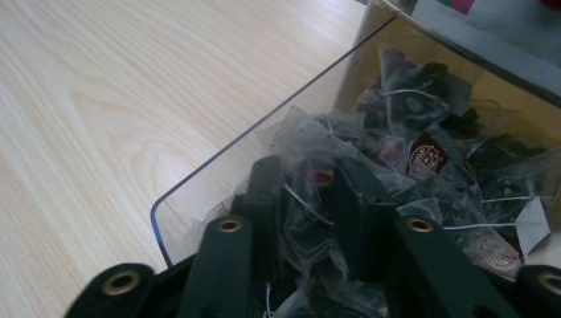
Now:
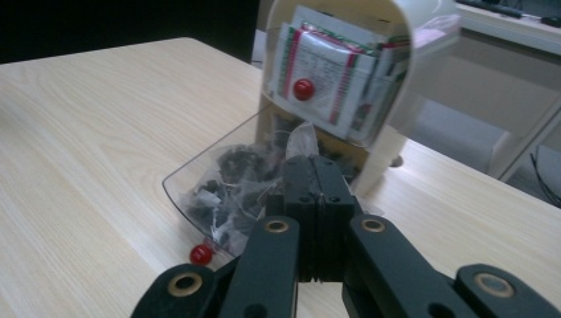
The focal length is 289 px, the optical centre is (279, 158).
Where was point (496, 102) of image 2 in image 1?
out of view
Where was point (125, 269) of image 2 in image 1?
out of view
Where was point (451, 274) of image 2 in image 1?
out of view
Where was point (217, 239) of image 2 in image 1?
out of view
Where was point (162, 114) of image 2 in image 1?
[173, 43]
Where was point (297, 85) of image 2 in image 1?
out of view
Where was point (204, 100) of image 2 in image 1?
[238, 23]
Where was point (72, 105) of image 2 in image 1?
[35, 21]
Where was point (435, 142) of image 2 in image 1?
hidden
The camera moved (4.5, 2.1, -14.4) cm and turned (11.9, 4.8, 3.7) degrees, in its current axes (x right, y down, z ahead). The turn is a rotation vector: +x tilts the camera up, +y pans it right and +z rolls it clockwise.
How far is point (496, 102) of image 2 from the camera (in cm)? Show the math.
In image 1: out of view, so can't triangulate
Depth ≈ 131.1 cm
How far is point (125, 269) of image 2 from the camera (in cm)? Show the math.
In image 1: out of view, so can't triangulate
Depth ≈ 23.3 cm
